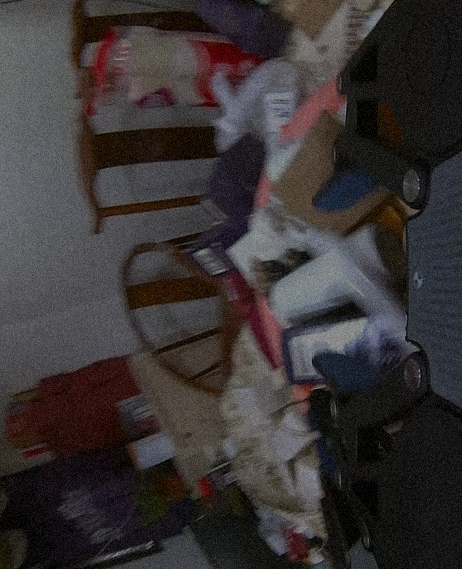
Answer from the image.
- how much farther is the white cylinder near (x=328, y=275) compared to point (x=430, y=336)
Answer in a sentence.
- The white cylinder near (x=328, y=275) is 5.9 in farther back.
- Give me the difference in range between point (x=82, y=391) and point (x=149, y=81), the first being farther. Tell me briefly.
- Around 39.1 in, I think.
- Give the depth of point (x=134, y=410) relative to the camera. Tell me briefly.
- Roughly 49.8 in.
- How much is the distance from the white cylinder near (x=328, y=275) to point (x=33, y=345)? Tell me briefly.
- About 60.8 in.
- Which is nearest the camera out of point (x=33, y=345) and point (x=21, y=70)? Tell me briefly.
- Closer: point (x=21, y=70)
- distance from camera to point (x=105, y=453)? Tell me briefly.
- Approximately 55.4 in.
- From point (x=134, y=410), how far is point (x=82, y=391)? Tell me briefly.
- Just about 11.9 in.
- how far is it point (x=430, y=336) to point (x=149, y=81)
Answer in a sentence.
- That's roughly 17.4 in.
